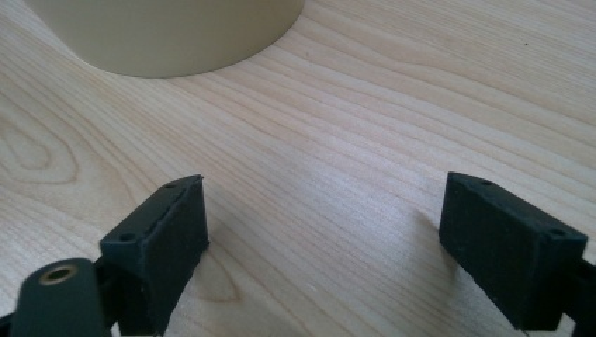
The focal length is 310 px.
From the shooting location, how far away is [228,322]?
0.293 ft

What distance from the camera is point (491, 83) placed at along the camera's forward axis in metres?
0.135

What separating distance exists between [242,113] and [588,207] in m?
0.132

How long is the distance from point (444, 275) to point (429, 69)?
3.62 inches

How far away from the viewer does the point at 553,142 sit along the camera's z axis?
0.120 metres

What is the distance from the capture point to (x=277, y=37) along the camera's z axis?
0.486 feet

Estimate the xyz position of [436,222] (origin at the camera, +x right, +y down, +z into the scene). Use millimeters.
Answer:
(47, 19, 104)

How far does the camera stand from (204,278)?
0.313ft

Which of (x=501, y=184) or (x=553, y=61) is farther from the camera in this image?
(x=553, y=61)

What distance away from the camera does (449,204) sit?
0.083 meters

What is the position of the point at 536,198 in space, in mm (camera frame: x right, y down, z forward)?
(85, 11, 108)

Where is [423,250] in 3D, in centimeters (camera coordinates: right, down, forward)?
(4.1, 2.7, 9.9)

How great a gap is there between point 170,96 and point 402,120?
99 mm

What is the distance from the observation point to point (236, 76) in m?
0.138

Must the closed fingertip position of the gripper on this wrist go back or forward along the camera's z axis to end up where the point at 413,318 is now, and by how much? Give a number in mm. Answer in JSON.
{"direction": "back", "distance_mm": 23}

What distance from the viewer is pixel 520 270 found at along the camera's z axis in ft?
0.200

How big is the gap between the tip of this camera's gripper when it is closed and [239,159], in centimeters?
3.3

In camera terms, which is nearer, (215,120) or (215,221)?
(215,221)

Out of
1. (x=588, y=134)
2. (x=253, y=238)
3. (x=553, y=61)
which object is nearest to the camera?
(x=253, y=238)

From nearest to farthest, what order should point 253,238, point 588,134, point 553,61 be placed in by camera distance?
1. point 253,238
2. point 588,134
3. point 553,61

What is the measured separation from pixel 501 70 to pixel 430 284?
0.106m

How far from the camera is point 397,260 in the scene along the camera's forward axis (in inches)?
3.86

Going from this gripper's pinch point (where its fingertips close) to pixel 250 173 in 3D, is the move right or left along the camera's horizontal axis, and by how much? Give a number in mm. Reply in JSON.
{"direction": "left", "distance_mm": 26}

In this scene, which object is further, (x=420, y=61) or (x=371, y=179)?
(x=420, y=61)

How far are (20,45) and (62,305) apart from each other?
16.3cm

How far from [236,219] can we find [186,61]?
75mm

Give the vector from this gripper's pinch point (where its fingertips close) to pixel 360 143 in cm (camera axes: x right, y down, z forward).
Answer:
(1.6, -1.6, 0.7)
